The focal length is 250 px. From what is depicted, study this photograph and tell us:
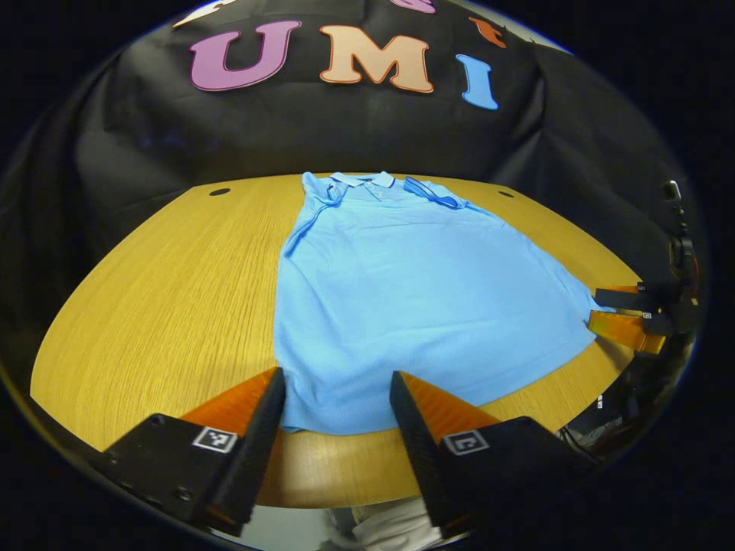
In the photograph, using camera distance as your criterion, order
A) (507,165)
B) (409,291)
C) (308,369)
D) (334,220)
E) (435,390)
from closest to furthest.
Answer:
1. (435,390)
2. (308,369)
3. (409,291)
4. (334,220)
5. (507,165)

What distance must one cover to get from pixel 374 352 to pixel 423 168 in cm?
70.5

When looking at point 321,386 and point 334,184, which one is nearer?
point 321,386

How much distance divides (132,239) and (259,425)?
477mm

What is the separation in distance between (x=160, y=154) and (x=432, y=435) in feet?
2.751

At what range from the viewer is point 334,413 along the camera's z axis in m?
0.129

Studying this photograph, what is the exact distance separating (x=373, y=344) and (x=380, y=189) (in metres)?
0.450

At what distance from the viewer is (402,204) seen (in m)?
0.438

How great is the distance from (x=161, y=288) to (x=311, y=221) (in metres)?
0.232

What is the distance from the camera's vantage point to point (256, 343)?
6.61 inches

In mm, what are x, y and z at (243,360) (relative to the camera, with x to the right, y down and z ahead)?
(-90, 71, 153)

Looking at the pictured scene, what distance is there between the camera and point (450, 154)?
26.27 inches

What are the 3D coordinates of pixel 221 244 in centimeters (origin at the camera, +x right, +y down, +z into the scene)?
(-19.5, -4.9, 28.7)

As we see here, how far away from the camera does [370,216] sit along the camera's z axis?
1.240ft

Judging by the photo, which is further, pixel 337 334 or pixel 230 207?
pixel 230 207

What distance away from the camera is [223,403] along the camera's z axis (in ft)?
0.287

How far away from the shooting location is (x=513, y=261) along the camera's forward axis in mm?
290

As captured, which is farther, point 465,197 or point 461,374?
point 465,197

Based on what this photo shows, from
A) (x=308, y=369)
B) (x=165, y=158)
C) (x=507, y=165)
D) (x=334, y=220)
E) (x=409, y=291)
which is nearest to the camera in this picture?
(x=308, y=369)

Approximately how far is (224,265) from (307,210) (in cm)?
19.1

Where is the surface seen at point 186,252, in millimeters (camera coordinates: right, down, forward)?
(-243, -37, 265)

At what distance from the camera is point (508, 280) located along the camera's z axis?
0.253 m

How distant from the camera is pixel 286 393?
0.427ft
